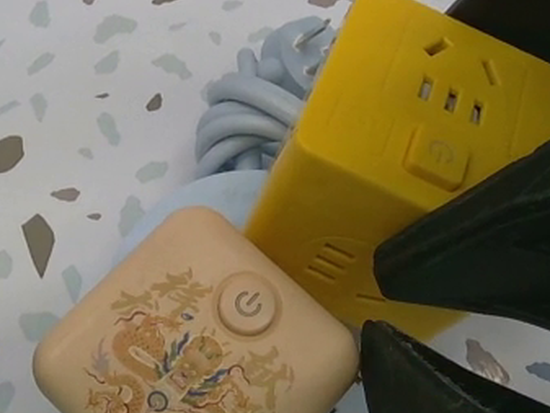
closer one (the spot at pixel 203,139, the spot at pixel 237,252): The spot at pixel 237,252.
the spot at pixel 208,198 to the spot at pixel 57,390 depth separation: 3 inches.
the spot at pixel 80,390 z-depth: 5 inches.
